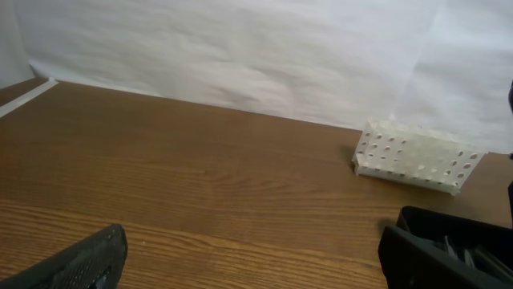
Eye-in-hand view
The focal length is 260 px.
Looking at the image, the rack located at (416, 156) is positioned relative to the tray located at (461, 236) in this vertical direction: up.
For horizontal centring in the image, the rack located at (416, 156) has to move to the left.
